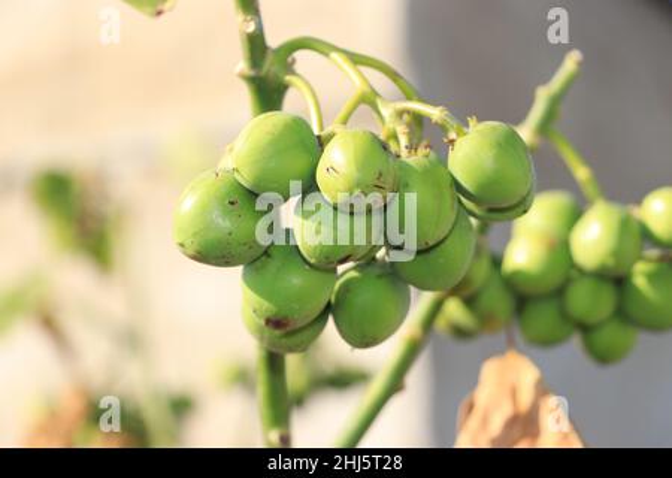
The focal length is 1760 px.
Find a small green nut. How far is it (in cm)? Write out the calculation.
Pixel: (218, 221)
Edges: (199, 175), (235, 265)
Size in the image = √((235 - 199)² + (265 - 175)²) = 97 px
Physical size ≈ 2.4 cm
Depth = focal length · physical size / size in the image = 1760 · 2.4 / 97 = 43.5 cm
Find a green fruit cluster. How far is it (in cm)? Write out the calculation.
Pixel: (354, 226)
Edges: (175, 238), (527, 205)
Size in the image = √((527 - 175)² + (238 - 205)²) = 354 px
Physical size ≈ 9.0 cm
Depth = focal length · physical size / size in the image = 1760 · 9.0 / 354 = 44.7 cm
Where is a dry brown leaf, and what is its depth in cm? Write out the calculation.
Pixel: (514, 410)
Edges: (468, 396), (580, 438)
Size in the image = √((580 - 468)² + (438 - 396)²) = 120 px
Physical size ≈ 3.6 cm
Depth = focal length · physical size / size in the image = 1760 · 3.6 / 120 = 52.8 cm
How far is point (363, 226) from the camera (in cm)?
43.7
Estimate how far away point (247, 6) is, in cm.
44.5
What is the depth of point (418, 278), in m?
0.459
